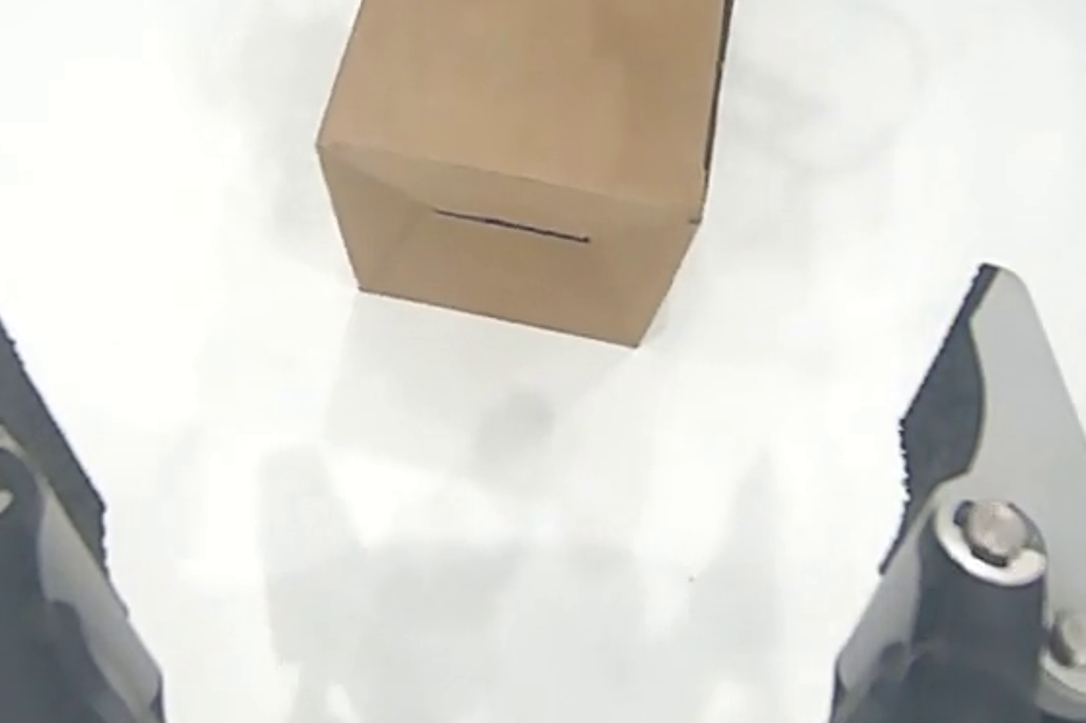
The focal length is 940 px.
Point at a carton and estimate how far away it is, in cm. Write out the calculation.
Pixel: (531, 63)
Edge pixels: (352, 33), (716, 112)
Apparent size = √((716 − 352)² + (112 − 33)²) = 372 px
True size ≈ 8.0 cm
Distance = focal length × true size / apparent size = 940 × 8.0 / 372 = 20.2 cm
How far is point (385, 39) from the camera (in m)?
0.203
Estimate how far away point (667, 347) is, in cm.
25.9
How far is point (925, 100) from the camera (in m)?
0.299
